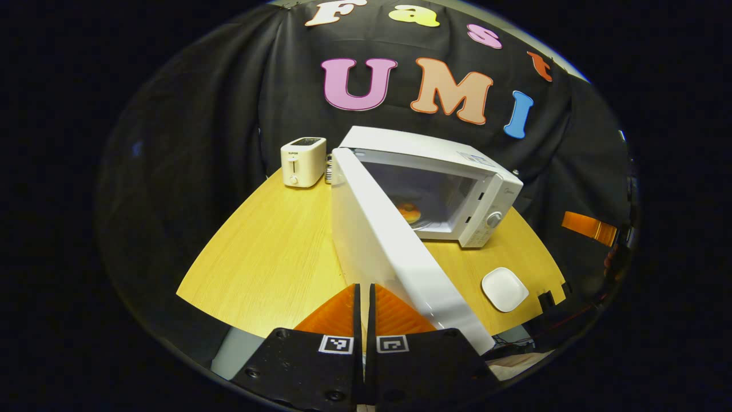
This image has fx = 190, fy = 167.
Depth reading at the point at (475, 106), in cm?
55.2 centimetres

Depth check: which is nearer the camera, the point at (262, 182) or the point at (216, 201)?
the point at (216, 201)

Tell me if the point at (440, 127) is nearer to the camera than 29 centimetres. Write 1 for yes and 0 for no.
0

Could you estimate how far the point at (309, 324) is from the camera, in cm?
8.3 centimetres

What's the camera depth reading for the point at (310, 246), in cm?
41.4 centimetres

